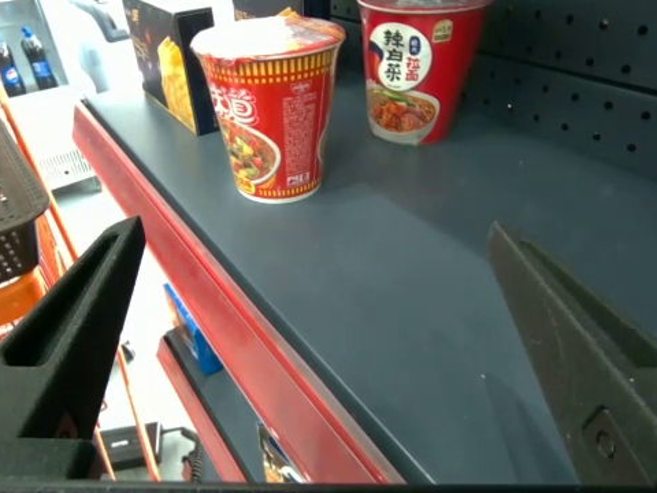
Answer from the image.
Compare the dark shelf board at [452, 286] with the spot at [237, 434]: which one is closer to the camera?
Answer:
dark shelf board at [452, 286]
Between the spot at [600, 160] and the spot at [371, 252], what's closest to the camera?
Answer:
spot at [371, 252]
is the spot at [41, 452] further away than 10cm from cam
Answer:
No.
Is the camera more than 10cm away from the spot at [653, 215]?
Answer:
Yes.
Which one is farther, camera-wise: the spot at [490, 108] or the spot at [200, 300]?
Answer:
spot at [490, 108]
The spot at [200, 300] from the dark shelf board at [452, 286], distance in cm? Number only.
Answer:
14.3
